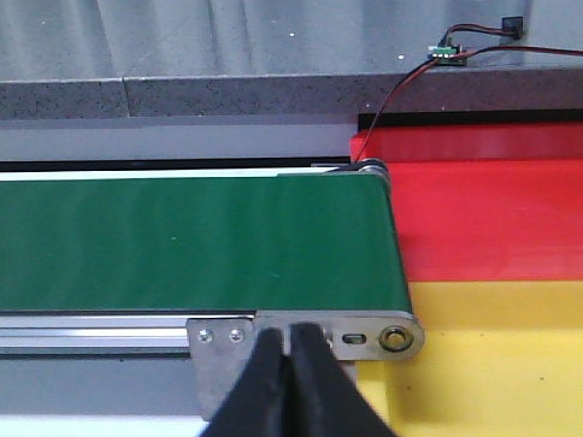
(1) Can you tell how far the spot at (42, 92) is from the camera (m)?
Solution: ~0.567 m
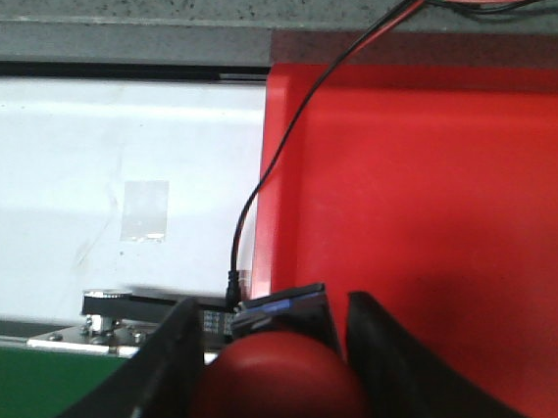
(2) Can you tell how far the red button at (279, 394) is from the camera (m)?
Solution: ~0.091 m
